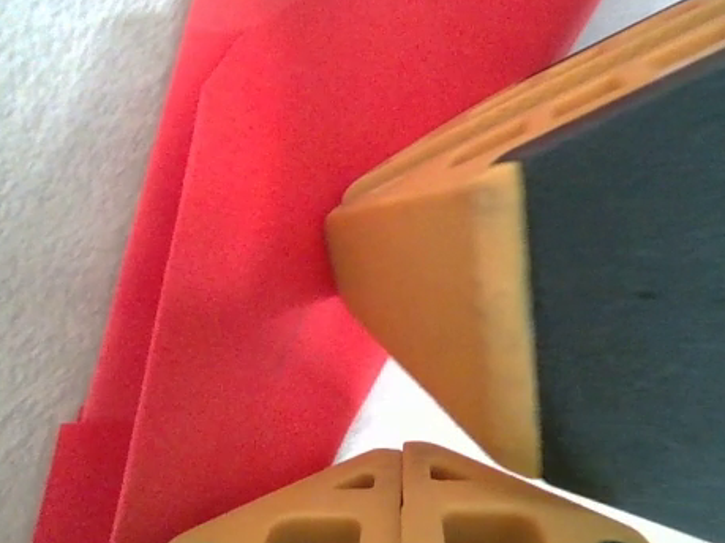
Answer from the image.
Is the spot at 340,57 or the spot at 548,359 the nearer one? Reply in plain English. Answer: The spot at 548,359, it seems.
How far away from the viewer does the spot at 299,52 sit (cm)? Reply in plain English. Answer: That's 8.1 cm.
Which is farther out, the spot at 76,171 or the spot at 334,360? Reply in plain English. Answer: Looks like the spot at 334,360.
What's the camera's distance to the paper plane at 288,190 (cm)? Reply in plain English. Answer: Depth: 8.1 cm.
